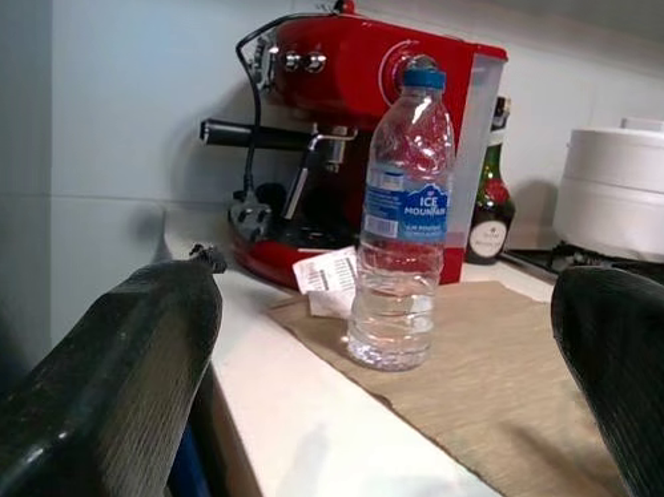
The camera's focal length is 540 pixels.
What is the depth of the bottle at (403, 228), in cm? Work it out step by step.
Real size ≈ 21.7 cm
Opposite edges: (386, 370), (423, 68)
Size in pixels = √((423 - 386)² + (370 - 68)²) = 304 px
Depth = focal length · real size / size in pixels = 540 · 21.7 / 304 = 38.5 cm
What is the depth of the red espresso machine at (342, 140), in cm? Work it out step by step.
Real size ≈ 23.7 cm
Opposite edges: (319, 251), (369, 18)
Size in pixels = √((369 - 319)² + (251 - 18)²) = 238 px
Depth = focal length · real size / size in pixels = 540 · 23.7 / 238 = 53.8 cm
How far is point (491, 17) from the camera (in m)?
0.854
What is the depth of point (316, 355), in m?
0.412
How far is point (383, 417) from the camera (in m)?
0.335
